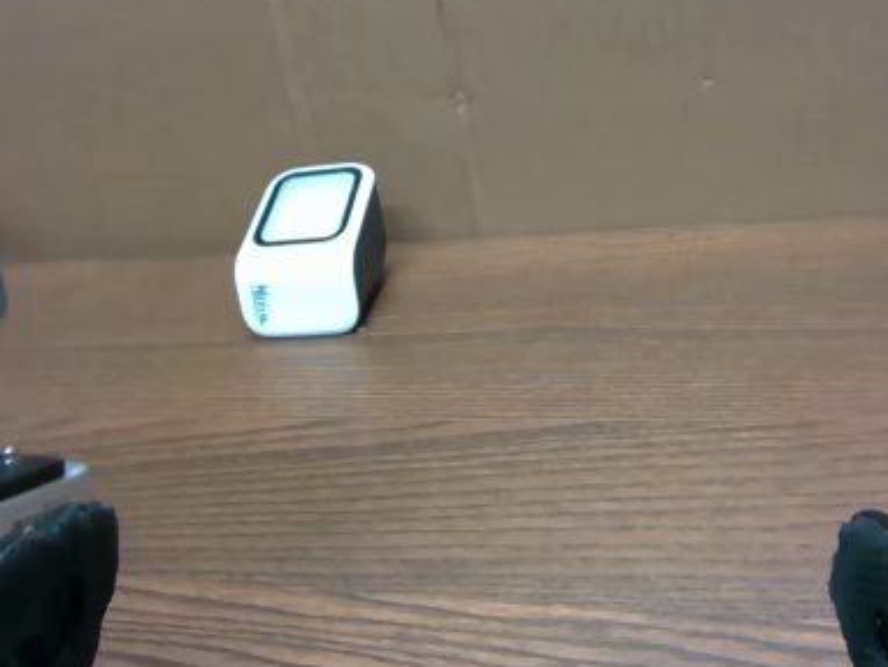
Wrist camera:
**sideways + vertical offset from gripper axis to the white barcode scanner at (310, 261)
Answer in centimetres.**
Left 11.6 cm / down 13.8 cm

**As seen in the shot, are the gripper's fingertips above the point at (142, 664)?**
Yes

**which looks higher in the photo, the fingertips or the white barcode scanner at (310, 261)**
The white barcode scanner at (310, 261)

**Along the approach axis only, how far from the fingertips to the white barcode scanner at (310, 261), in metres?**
~0.398 m

